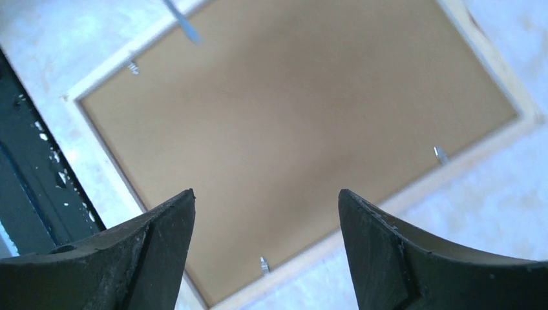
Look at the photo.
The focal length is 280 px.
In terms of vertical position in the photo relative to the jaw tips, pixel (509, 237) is further down.
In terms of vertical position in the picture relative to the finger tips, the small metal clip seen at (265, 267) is further down.
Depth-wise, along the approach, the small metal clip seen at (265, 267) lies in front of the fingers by 1.2in.
